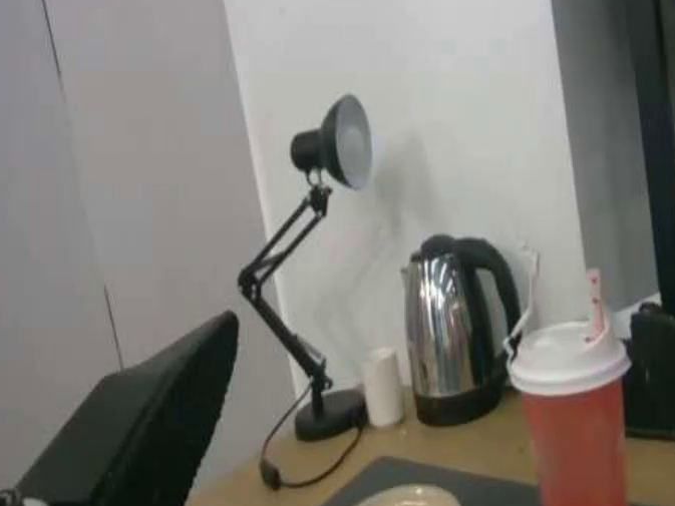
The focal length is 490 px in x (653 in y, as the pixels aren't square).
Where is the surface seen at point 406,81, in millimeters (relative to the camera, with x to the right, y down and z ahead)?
(136, -248, 938)

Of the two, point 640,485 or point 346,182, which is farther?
point 346,182

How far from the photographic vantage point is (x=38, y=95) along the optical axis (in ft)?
3.910

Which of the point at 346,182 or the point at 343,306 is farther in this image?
the point at 343,306

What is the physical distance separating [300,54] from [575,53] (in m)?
0.628

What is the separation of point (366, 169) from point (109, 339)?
2.433 feet

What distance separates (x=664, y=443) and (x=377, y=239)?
629 mm

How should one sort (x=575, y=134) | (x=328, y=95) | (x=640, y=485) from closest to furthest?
1. (x=640, y=485)
2. (x=575, y=134)
3. (x=328, y=95)

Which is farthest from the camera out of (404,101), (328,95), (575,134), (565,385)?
(328,95)

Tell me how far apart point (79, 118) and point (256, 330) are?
1.857 ft

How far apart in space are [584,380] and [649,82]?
57.2 cm

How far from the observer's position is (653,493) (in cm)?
49.4

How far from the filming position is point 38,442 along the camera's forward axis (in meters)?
1.167

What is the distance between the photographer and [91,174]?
123.0 cm

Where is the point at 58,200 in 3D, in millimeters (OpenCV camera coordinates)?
(-636, -89, 1199)

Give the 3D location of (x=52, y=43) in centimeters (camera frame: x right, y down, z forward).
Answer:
(-65.0, -36.2, 121.0)

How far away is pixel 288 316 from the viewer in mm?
1364

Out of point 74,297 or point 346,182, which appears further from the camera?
point 74,297

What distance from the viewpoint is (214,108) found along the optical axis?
1313mm

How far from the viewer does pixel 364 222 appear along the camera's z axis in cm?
108.9

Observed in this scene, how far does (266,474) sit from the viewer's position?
79.4 cm

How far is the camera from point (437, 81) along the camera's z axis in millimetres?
884

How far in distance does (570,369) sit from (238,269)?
3.565ft
